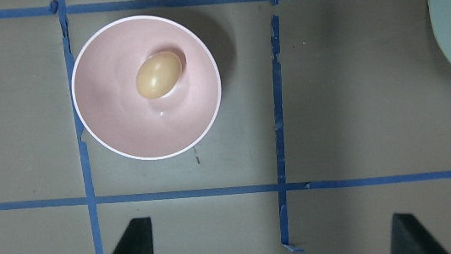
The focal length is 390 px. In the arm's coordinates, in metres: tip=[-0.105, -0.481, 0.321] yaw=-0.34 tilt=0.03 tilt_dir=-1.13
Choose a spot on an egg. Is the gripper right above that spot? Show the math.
Egg: pixel (157, 75)
Spot straight below the gripper: (245, 99)
Gap right in the picture ≈ -0.096 m
Gap up in the picture ≈ 0.035 m
Picture right, in the arm's axes = (cos(yaw), sin(yaw)) = (cos(-0.34), sin(-0.34)) = (0.943, -0.333)
Picture up, in the arm's axes = (-sin(yaw), cos(yaw)) = (0.333, 0.943)
Move = gap right * picture right + gap up * picture up = -0.096 * (0.943, -0.333) + 0.035 * (0.333, 0.943) = (-0.079, 0.065) m
Target = tip + move = (-0.105, -0.481) + (-0.079, 0.065) = (-0.184, -0.416) m
Distance to move = sqrt((-0.079)^2 + 0.065^2) = 0.102 m
Lined up (within 0.02 m)? 0.102 >= 0.02, so no
